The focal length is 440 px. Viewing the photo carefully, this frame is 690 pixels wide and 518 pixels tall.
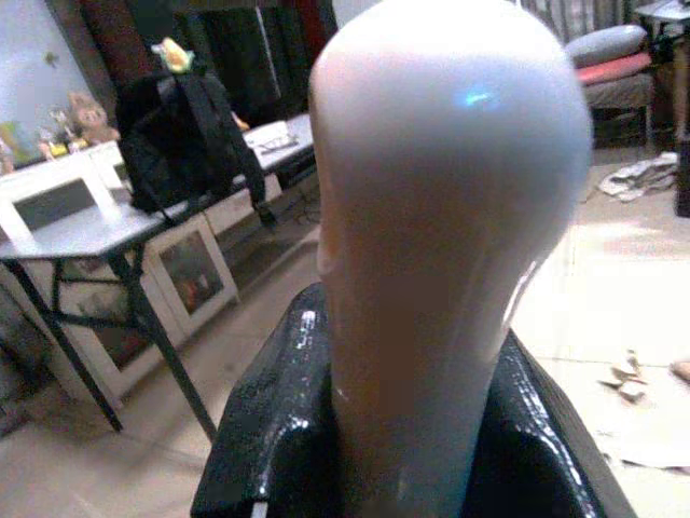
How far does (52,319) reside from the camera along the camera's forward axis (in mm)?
1223

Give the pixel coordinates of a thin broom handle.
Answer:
(447, 215)

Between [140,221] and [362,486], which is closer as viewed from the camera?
[362,486]

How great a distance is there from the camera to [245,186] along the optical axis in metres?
1.02

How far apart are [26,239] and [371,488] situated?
142.1cm

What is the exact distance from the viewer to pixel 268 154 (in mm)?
1299

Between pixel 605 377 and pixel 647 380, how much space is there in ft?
0.28

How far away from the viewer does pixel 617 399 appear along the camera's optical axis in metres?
0.96

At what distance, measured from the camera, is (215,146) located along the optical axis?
903 mm

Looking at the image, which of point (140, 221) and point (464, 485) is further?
point (140, 221)

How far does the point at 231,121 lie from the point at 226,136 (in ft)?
0.11

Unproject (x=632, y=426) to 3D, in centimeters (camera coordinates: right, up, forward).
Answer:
(58.7, -34.7, 90.4)

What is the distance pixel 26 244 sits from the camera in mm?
1096

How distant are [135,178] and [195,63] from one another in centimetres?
27.3

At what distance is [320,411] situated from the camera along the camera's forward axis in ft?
0.19

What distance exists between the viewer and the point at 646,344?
42.21 inches

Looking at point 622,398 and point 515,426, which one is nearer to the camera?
point 515,426

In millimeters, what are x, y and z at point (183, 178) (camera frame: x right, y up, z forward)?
(-357, 174, 951)
